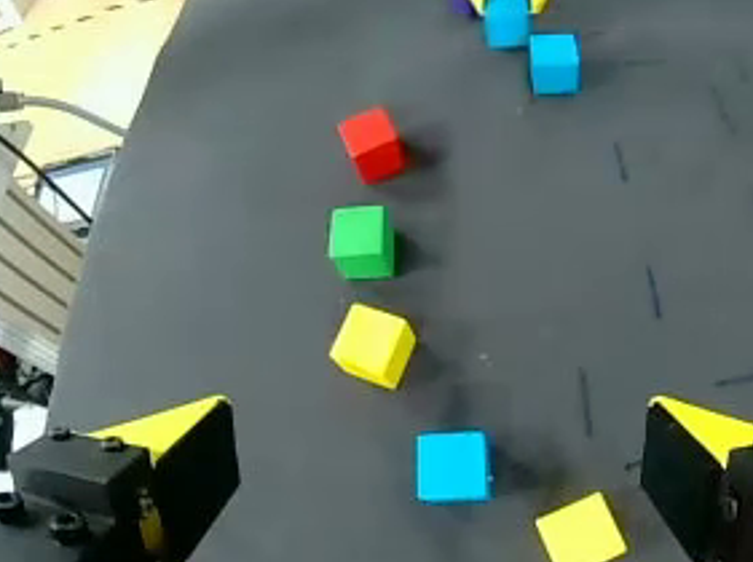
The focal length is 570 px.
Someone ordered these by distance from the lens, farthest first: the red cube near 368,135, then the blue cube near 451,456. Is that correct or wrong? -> Correct
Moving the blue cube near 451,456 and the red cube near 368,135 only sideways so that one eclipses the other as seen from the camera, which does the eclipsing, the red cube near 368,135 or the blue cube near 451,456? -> The blue cube
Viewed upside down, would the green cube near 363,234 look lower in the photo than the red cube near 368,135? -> No
